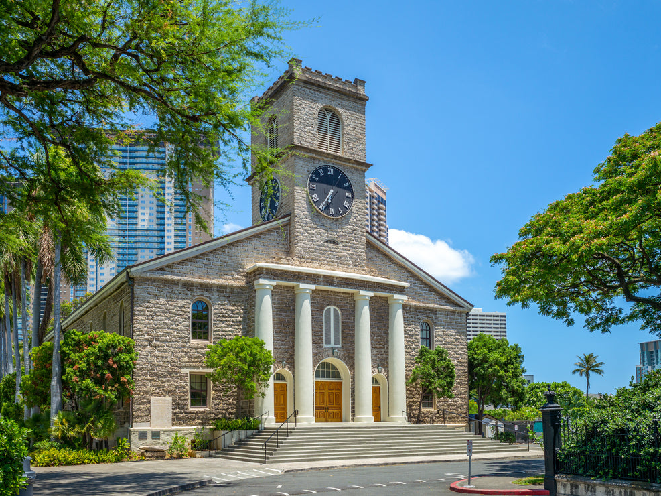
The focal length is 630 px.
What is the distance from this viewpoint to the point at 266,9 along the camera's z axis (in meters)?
13.6

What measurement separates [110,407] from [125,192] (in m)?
12.3

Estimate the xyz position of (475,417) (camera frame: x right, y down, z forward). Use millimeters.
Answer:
(9348, 10930, 40786)

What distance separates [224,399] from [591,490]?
16.6m

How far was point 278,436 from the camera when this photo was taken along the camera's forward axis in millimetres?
25071

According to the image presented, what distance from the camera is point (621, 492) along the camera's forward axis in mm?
12686

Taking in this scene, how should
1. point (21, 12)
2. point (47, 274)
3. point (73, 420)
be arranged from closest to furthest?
point (21, 12) → point (73, 420) → point (47, 274)

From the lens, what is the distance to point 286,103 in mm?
31117

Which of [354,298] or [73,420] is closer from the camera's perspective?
[73,420]

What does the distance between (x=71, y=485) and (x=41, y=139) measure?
8.54 m

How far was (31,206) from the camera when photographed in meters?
15.3

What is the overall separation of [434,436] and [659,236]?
50.1ft

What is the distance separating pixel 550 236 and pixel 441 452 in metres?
12.6

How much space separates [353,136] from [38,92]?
20.6 m

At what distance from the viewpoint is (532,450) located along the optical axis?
29.6m

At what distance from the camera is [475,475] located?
18579 mm

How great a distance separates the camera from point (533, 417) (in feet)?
126

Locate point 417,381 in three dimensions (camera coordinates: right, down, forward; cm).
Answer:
(429, 656, 3111)

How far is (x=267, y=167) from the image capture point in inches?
598

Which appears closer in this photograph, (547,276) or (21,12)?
(21,12)

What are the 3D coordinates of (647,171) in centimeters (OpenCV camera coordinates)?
(767, -184, 1527)

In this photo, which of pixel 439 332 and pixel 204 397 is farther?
pixel 439 332

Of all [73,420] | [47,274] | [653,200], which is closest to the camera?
[653,200]
